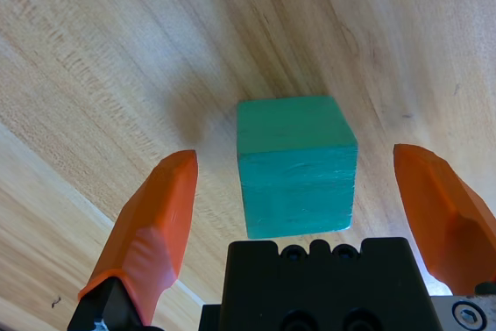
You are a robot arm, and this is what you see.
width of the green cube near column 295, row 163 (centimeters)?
About 4.0 centimeters
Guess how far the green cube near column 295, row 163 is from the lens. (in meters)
About 0.115 meters
